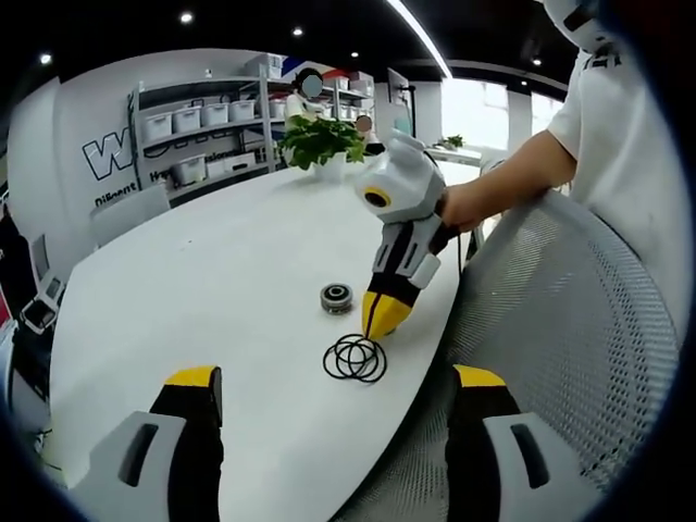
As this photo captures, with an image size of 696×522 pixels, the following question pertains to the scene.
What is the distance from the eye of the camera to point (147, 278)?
0.373 m

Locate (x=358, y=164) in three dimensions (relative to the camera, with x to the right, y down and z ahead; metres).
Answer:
(0.085, -0.641, 1.371)

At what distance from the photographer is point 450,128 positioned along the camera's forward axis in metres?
4.259

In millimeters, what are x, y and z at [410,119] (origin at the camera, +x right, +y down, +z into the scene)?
(638, -1423, 1851)

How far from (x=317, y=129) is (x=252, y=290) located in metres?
0.775

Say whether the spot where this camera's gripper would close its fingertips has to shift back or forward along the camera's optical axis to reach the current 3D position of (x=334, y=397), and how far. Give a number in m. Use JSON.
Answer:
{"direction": "forward", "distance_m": 0.074}

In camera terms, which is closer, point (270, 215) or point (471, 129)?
point (270, 215)

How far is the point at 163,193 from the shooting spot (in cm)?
86.4

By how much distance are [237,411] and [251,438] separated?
3.3 centimetres

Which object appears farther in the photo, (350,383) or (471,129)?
(471,129)

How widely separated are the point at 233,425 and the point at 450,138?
5010mm

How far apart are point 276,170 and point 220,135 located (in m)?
0.917

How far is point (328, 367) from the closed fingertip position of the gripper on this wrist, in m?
0.115

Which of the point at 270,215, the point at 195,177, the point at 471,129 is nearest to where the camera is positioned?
the point at 270,215

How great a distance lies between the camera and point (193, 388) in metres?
0.073

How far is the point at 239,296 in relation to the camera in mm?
321

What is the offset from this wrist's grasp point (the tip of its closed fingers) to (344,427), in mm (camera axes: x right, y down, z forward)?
(-4, 81, 46)

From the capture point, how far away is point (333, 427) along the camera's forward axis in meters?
0.162

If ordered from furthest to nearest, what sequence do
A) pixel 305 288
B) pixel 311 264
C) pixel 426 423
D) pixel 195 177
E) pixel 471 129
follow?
1. pixel 471 129
2. pixel 195 177
3. pixel 311 264
4. pixel 305 288
5. pixel 426 423

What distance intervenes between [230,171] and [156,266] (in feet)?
7.261

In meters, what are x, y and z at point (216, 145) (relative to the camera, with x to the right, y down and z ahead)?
(-1.590, -1.493, 2.257)

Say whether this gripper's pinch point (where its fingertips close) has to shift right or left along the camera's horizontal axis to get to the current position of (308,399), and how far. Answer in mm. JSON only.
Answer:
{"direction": "left", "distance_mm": 38}

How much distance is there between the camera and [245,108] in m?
1.881

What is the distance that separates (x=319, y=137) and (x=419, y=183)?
787 mm

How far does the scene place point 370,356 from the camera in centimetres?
22.9

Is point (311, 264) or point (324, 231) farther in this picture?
point (324, 231)

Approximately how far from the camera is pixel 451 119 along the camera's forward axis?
4.132 metres
